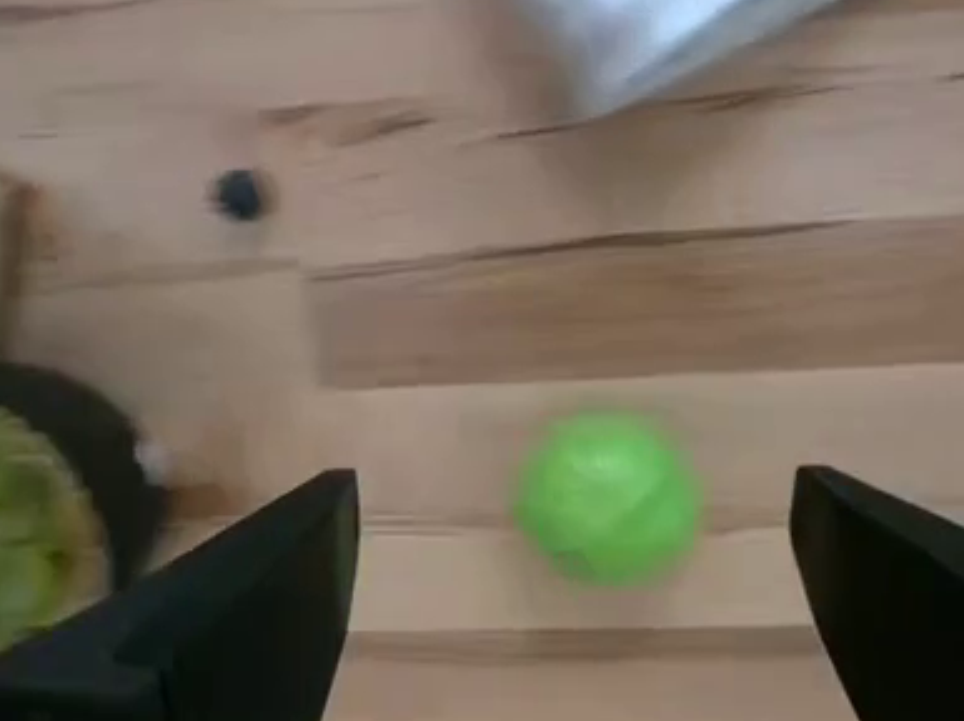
The width across the round green ball at [607, 499] works out to 2.1 in.
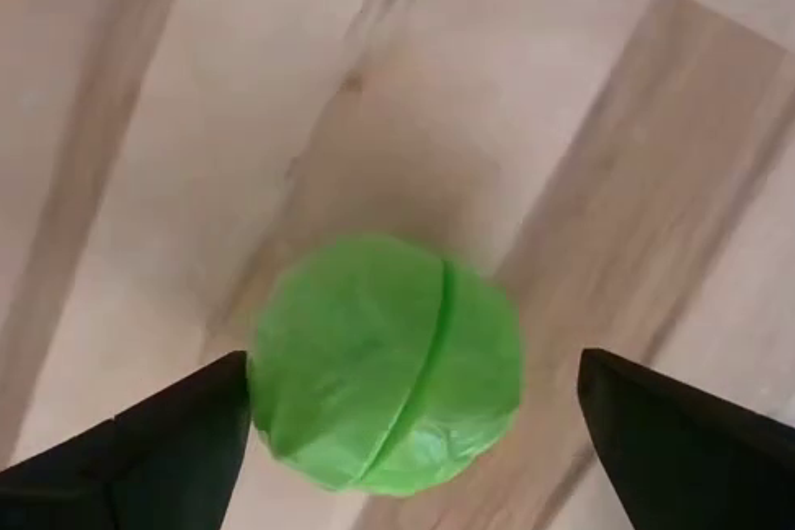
The width across the green ball at [387, 362] works out to 2.0 in.
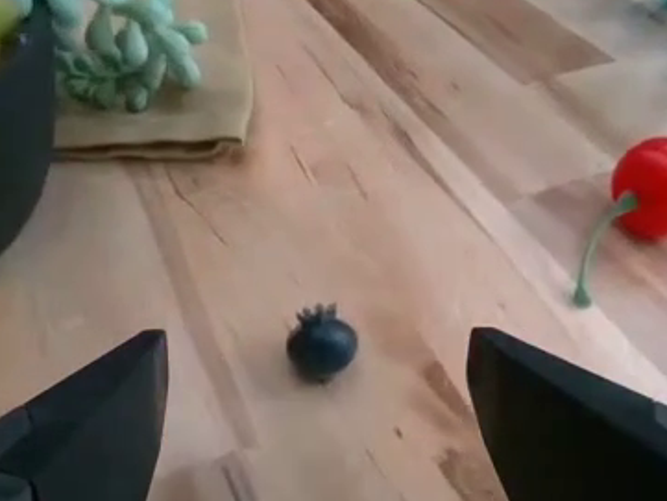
The width across the small dark berry at [322, 342] works out to 0.6 in.
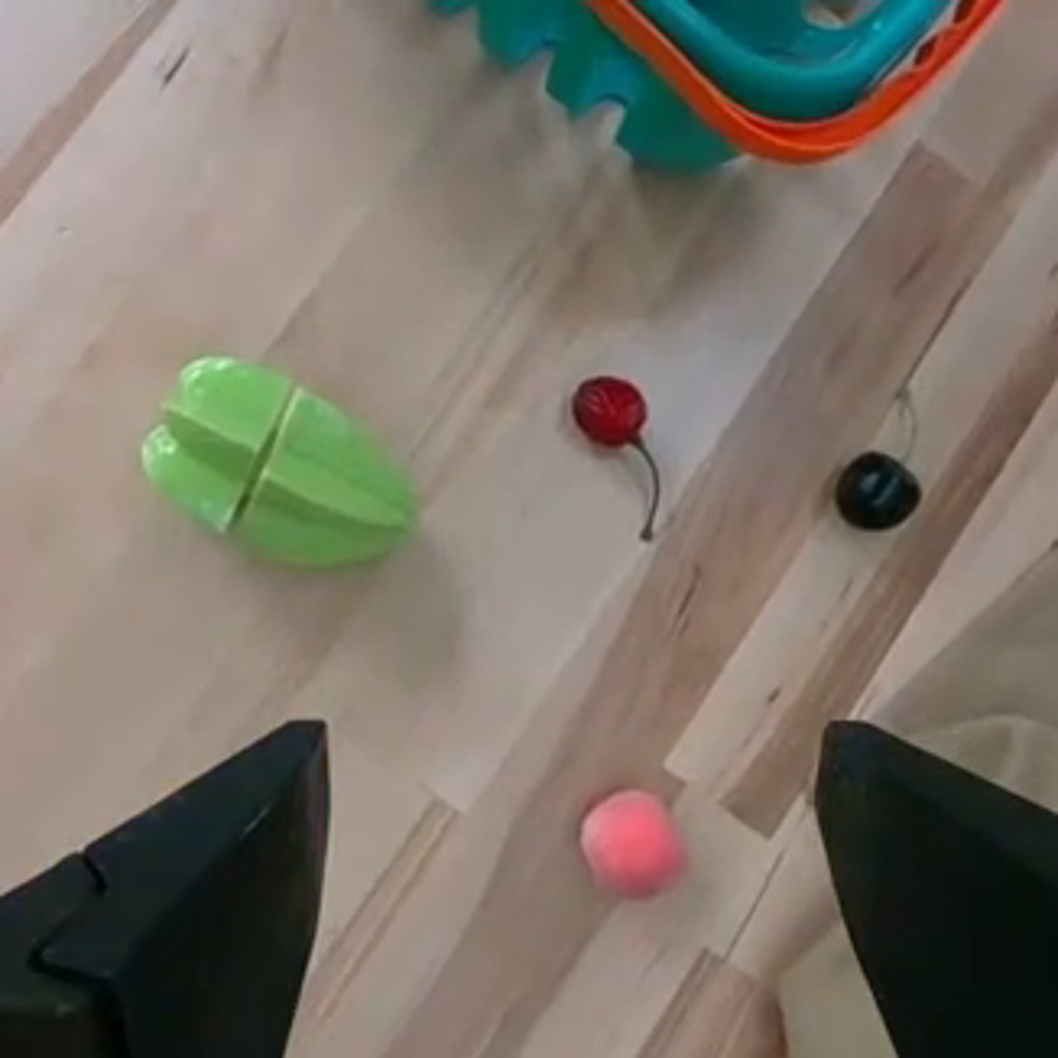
The width across the dark ball at [874, 488] works out to 1.0 in.
